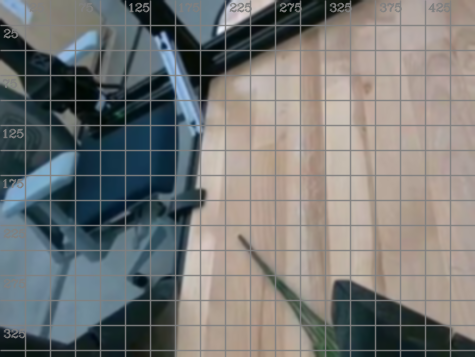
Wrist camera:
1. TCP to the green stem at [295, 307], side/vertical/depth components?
2.6 inches right, 6.0 inches down, 9.5 inches forward
